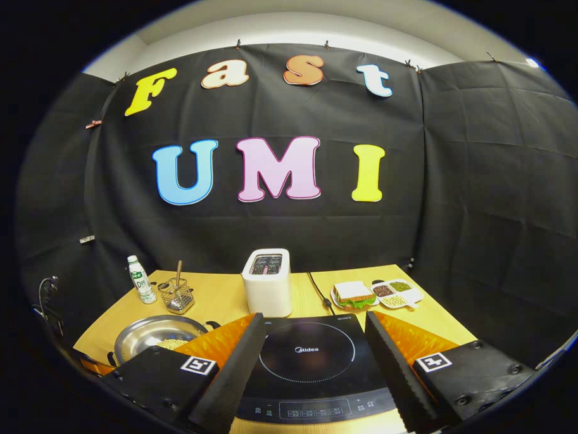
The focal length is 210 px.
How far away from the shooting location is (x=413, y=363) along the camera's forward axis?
5.6cm

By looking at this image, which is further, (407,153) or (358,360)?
(407,153)

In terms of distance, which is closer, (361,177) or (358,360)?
(358,360)

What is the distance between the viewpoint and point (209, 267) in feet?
3.08

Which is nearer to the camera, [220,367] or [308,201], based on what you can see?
[220,367]

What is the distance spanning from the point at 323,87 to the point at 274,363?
1.18 m

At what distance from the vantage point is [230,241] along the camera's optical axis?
3.033 feet

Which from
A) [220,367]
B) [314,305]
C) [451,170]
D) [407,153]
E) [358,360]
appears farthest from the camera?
[407,153]

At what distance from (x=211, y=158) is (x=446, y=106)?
124.8 cm

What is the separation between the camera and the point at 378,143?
2.851 ft

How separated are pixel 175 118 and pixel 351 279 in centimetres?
114.6

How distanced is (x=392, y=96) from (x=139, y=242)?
156.9cm

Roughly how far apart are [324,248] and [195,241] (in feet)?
2.06

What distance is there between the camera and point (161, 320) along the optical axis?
0.39m

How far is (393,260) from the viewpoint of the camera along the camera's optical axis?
1011 mm

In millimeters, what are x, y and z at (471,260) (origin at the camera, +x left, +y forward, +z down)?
(-861, 650, 228)

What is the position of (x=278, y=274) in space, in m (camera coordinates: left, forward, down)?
(0.030, 0.515, 0.168)

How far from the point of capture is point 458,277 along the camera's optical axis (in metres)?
0.72

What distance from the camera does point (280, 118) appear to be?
82.0 cm

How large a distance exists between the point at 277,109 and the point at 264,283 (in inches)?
31.81

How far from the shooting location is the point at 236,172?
2.821 feet

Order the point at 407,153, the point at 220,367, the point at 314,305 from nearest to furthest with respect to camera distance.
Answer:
the point at 220,367
the point at 314,305
the point at 407,153

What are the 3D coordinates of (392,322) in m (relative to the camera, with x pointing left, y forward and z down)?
(-0.066, 0.105, 0.079)
